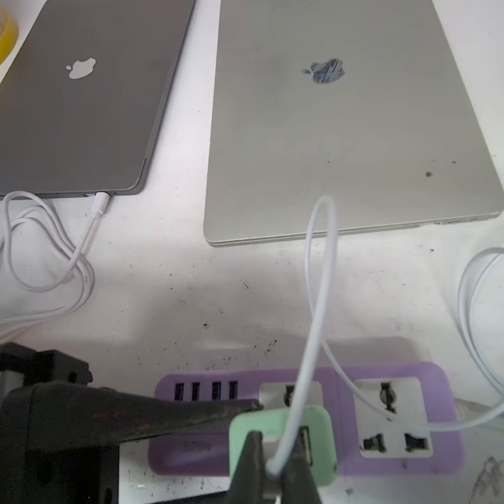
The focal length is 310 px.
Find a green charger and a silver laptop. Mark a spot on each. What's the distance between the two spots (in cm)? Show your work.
Green charger: at (265, 421), depth ≈ 9.4 cm
Silver laptop: at (345, 115), depth ≈ 25.7 cm
Offset across the image ≈ 17.8 cm
Depth offset = 25.7 - 9.4 = 16.3 cm
Straight-line distance = sqrt(offset across the image^2 + depth offset^2) = sqrt(17.8^2 + 16.3^2) = 24.1 cm
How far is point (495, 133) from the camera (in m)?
0.243
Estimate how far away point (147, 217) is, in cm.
26.4
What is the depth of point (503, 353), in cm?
18.4
